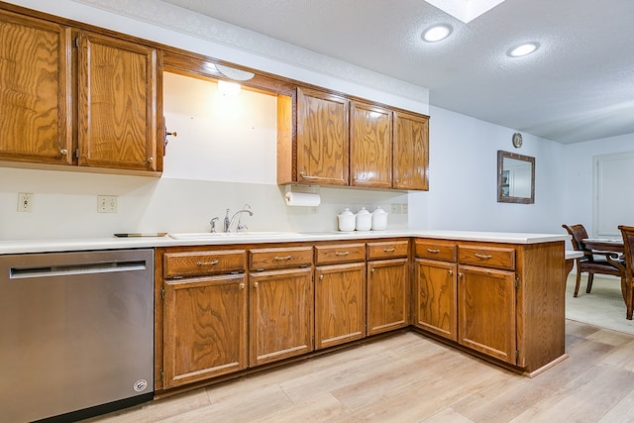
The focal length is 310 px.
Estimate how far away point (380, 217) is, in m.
3.146
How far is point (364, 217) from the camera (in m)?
3.070
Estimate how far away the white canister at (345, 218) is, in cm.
296.9
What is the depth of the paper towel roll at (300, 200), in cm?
269.1
